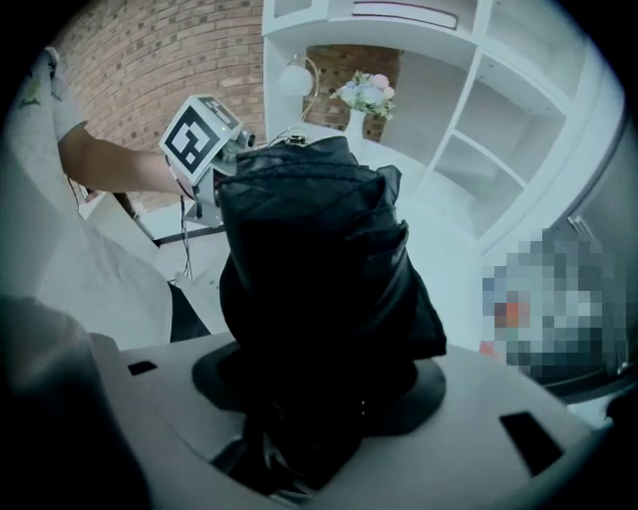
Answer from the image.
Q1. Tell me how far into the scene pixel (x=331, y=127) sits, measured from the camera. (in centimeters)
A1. 82.6cm

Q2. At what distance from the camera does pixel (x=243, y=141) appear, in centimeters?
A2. 16.6cm

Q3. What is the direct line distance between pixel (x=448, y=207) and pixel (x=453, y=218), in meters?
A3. 0.070m

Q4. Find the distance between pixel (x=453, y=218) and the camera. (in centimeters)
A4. 41.7cm

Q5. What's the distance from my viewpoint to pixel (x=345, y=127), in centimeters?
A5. 84.3cm

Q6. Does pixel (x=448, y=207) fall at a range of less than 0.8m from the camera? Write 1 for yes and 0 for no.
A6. 1

